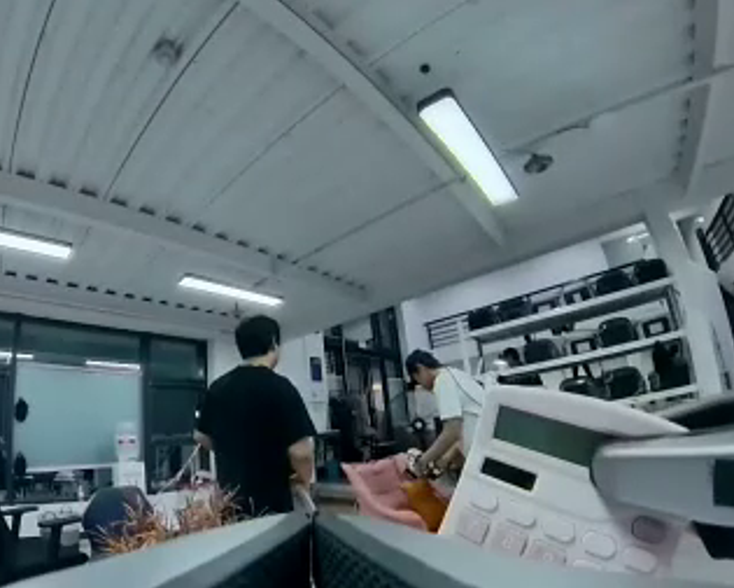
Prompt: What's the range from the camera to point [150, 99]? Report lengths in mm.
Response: 1595 mm

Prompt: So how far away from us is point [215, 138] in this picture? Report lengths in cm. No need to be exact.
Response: 199 cm

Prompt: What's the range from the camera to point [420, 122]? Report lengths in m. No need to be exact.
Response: 2.09 m

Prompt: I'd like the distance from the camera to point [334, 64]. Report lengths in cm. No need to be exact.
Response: 151 cm

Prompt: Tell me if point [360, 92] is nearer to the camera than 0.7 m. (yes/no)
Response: no

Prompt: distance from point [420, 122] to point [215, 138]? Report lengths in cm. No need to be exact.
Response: 125 cm

